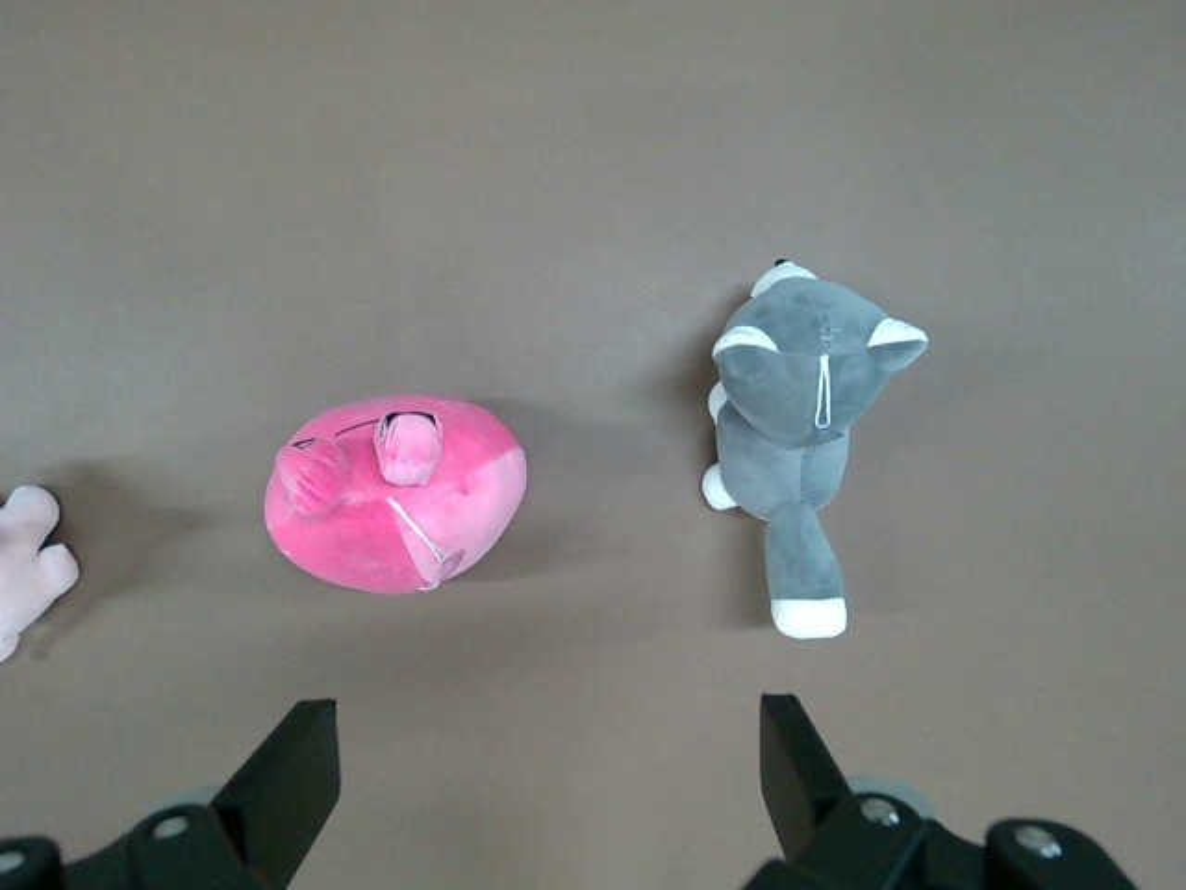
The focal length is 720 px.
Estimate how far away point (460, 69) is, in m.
0.594
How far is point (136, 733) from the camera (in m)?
0.620
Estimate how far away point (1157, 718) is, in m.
0.627
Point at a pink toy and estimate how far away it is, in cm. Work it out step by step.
Location: (393, 490)
Edge pixels: (267, 494), (523, 494)
Size in pixels = 523 − 267 = 256 px
Physical size ≈ 17.9 cm
Depth = focal length × physical size / size in pixels = 720 × 17.9 / 256 = 50.3 cm
